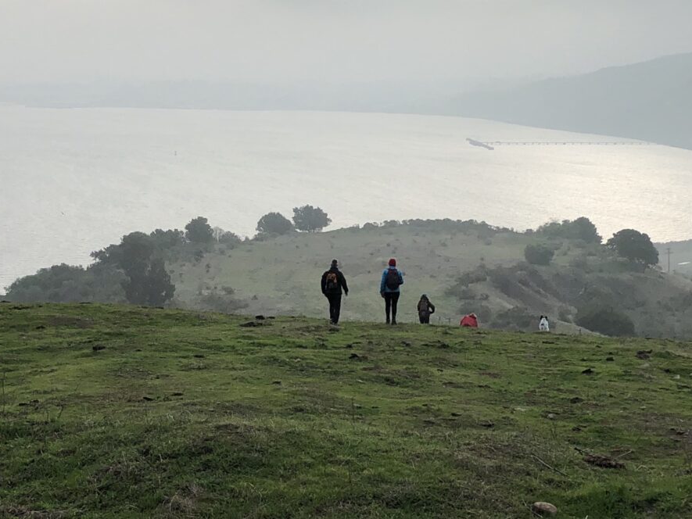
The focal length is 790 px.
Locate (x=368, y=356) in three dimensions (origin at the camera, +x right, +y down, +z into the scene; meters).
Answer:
(0.53, 2.26, 18.48)

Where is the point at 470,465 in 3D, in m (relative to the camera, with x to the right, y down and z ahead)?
(1.56, 2.59, 9.88)

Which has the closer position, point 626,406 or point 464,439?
point 464,439

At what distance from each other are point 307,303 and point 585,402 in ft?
198

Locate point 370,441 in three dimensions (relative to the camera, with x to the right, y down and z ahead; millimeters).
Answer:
(331, 2466, 10714)

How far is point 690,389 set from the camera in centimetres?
1615

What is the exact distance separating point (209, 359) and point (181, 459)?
25.7 feet

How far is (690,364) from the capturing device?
1872 centimetres

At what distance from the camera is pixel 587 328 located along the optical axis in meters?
68.2

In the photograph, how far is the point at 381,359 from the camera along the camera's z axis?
1820 cm

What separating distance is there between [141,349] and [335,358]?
178 inches

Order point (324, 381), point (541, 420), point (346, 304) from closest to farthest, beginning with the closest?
point (541, 420) < point (324, 381) < point (346, 304)

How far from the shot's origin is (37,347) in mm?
18940

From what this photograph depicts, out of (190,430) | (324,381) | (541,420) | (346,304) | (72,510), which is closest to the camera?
(72,510)

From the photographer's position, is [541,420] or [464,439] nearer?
[464,439]

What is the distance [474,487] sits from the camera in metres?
9.29

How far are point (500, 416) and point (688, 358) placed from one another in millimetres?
8575

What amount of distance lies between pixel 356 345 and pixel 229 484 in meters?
10.5

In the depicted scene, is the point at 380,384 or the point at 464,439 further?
the point at 380,384

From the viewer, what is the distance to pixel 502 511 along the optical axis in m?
8.82

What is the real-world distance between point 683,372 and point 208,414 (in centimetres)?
1162

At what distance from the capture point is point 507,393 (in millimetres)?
15605

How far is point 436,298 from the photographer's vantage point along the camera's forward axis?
77.5m
